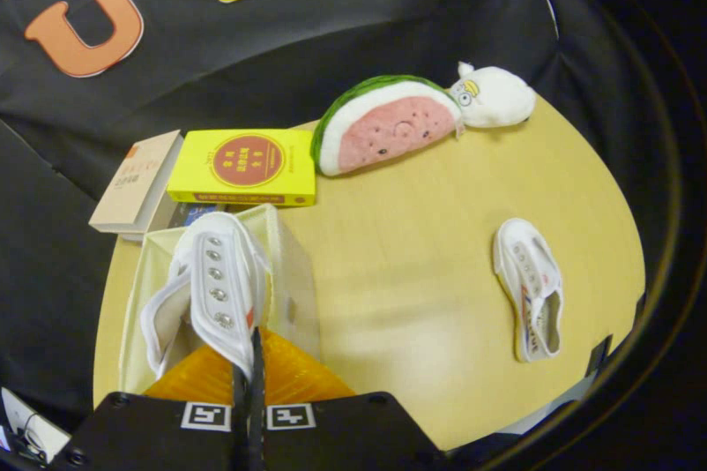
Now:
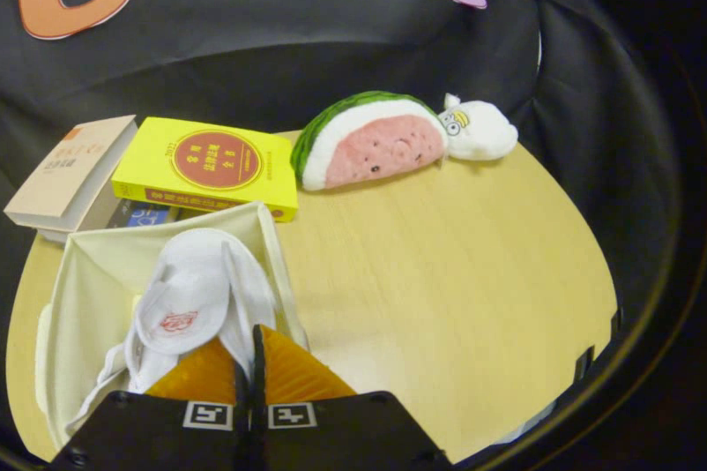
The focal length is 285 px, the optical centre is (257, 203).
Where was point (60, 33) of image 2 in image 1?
[96, 70]
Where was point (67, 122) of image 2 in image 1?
[126, 142]
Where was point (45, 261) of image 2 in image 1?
[127, 258]
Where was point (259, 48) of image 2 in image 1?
[272, 51]
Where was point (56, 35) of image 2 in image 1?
[93, 72]
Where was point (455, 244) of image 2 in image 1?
[464, 218]
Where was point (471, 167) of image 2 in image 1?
[490, 134]
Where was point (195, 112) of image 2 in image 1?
[231, 118]
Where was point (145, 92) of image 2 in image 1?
[186, 106]
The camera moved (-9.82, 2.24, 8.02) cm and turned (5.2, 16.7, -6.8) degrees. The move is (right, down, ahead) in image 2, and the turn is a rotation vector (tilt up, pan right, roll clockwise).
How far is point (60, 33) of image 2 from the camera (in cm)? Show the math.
In image 1: (96, 70)
Lens distortion: too large to triangulate
Depth by eye ≈ 40.1 cm
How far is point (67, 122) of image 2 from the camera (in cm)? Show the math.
In image 1: (126, 142)
Lens distortion: too large to triangulate
Depth by eye ≈ 56.8 cm
